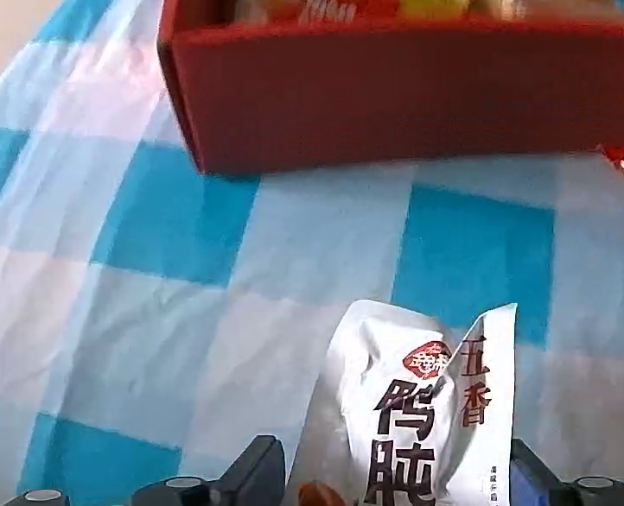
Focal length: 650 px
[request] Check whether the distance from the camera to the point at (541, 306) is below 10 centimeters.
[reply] no
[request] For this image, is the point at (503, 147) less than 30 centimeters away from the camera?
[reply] yes
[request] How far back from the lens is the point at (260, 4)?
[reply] 24.4 centimeters
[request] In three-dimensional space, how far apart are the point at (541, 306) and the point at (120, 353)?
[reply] 14.2 centimeters
